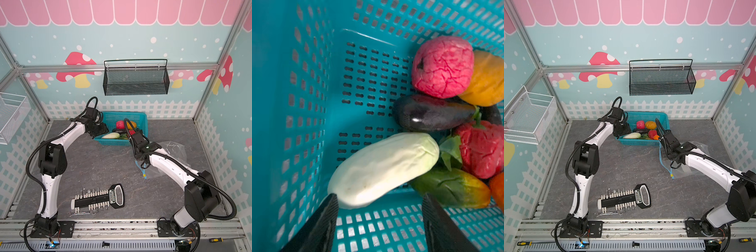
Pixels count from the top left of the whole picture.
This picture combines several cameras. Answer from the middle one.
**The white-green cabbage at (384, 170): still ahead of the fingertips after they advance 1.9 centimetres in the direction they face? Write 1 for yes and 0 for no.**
1

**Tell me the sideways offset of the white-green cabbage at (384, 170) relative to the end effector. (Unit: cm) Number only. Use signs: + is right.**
+0.7

